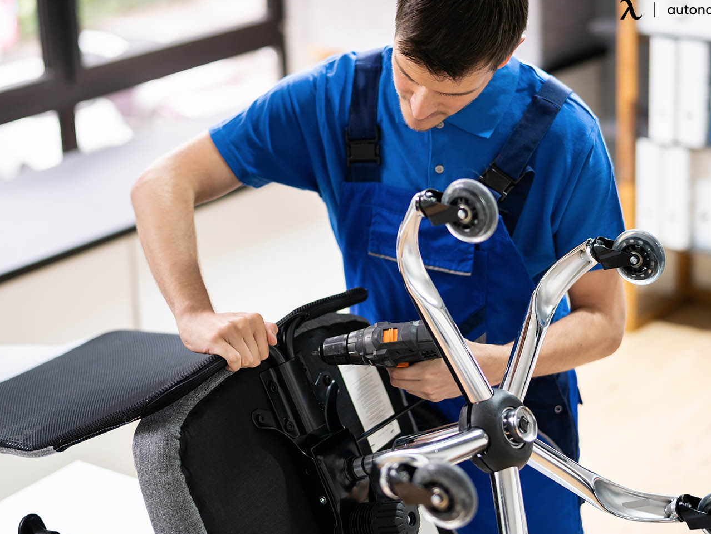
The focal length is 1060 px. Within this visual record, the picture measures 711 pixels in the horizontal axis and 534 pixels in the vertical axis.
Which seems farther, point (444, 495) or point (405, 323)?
point (405, 323)

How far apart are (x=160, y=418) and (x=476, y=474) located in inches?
21.9

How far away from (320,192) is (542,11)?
82.3 inches

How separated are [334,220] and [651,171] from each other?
2205 mm

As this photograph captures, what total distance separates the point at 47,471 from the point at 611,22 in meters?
2.29

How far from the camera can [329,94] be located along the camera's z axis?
153 cm

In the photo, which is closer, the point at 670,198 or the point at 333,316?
the point at 333,316

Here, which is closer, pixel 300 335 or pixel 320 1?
pixel 300 335

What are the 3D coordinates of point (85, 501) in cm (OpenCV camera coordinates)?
(-41, 36, 159)

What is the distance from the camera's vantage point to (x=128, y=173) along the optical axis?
10.1 ft

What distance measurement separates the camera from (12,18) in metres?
3.19

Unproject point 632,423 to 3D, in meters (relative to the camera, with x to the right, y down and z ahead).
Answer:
(0.81, 0.46, 3.14)

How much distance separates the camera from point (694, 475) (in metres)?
2.85

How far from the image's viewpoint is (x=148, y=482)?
1103 millimetres

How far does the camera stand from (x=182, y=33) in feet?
11.7

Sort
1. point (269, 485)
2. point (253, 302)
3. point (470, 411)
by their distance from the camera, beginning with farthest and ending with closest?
point (253, 302)
point (269, 485)
point (470, 411)

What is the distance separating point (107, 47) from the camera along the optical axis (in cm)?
346

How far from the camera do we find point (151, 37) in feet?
11.8

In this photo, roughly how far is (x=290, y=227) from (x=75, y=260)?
816mm

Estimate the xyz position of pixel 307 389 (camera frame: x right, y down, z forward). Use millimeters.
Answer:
(-55, 140, 1205)

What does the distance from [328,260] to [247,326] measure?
220 centimetres

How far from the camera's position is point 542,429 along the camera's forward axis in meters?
1.54

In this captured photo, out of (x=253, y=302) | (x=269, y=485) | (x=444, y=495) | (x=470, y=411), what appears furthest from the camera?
(x=253, y=302)
